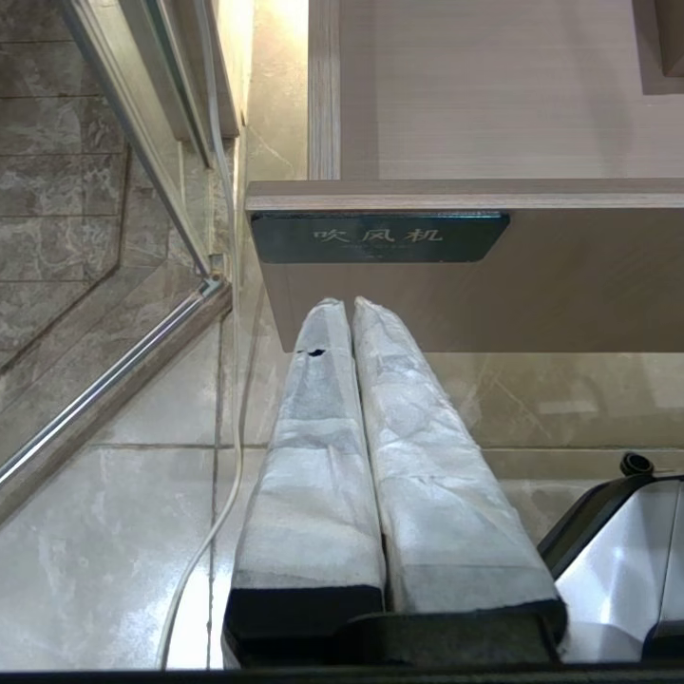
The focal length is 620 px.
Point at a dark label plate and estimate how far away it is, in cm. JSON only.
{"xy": [377, 237], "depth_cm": 26.4}
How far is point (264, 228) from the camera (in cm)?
25.7
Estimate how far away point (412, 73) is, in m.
0.462
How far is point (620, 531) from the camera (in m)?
0.376
